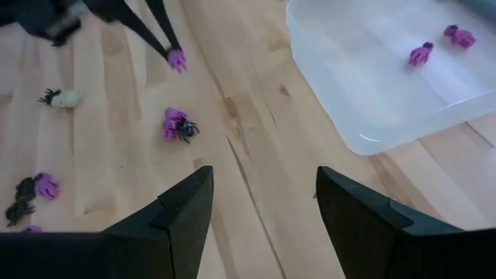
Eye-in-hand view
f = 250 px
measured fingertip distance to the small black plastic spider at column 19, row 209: 29.8 cm
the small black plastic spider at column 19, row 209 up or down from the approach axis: down
